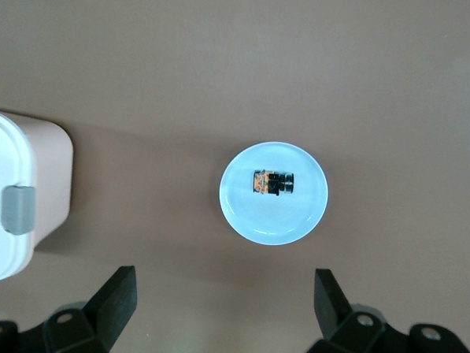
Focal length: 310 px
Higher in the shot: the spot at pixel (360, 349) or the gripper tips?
the gripper tips
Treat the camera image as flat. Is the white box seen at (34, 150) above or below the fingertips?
above
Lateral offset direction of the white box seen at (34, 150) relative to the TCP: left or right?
left
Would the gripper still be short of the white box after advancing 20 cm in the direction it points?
yes
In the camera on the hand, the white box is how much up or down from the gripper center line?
up by 5.2 cm
